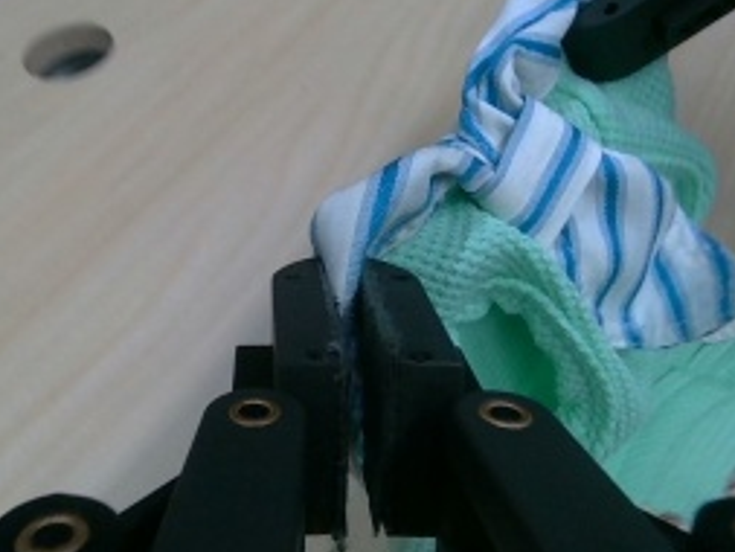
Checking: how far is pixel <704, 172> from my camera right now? Its depth is about 171 mm.
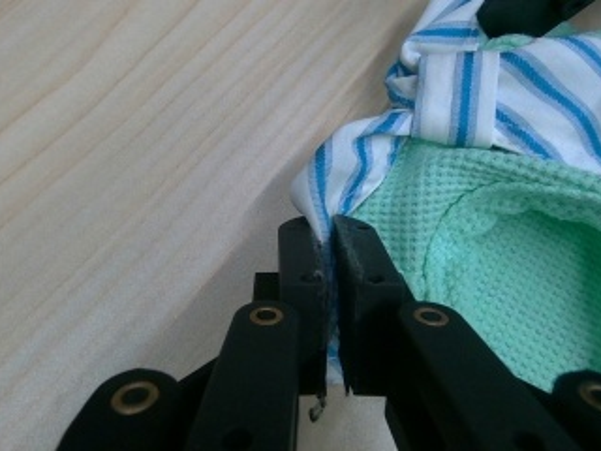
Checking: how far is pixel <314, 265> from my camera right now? Its depth is about 81 mm.
